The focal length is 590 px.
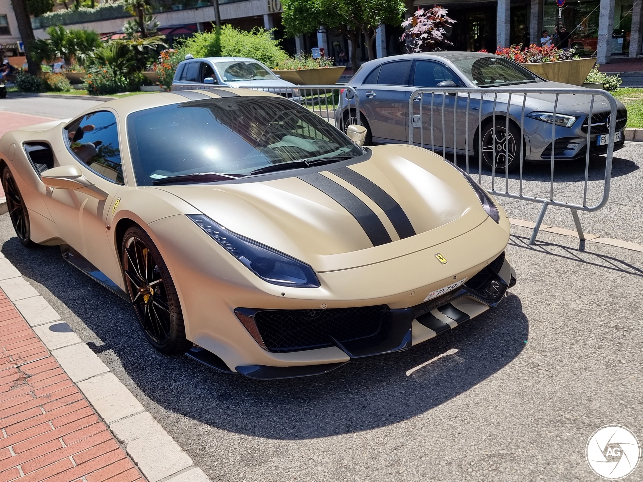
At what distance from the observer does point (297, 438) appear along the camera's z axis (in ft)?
8.76

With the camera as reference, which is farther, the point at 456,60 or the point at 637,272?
the point at 456,60

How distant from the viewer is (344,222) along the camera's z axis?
120 inches

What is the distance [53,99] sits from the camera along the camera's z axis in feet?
102

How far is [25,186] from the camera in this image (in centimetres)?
513

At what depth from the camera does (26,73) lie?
43206 mm

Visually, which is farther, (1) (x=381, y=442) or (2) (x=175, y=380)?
(2) (x=175, y=380)

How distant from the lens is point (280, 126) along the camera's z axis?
161 inches

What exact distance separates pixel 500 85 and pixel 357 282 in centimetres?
609

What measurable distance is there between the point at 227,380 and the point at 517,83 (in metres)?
6.49

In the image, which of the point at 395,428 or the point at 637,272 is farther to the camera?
the point at 637,272

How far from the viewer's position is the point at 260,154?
3.75 meters

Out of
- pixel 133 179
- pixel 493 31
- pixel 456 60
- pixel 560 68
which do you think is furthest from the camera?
pixel 493 31

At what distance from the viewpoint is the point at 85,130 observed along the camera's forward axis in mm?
4559

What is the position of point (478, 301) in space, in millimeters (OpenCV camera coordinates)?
(859, 328, 3179)

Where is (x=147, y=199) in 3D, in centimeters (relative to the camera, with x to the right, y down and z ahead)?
(-97, -23, 338)

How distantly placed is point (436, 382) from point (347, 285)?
711 millimetres

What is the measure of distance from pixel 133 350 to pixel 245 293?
1.28 m

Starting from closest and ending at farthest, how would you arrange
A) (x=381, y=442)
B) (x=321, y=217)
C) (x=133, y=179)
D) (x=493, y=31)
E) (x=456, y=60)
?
(x=381, y=442)
(x=321, y=217)
(x=133, y=179)
(x=456, y=60)
(x=493, y=31)

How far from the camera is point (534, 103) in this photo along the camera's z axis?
277 inches

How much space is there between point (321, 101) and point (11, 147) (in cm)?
393

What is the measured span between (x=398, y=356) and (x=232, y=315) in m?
0.98

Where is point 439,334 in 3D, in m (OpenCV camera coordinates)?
(0.64, 0.51, 3.15)
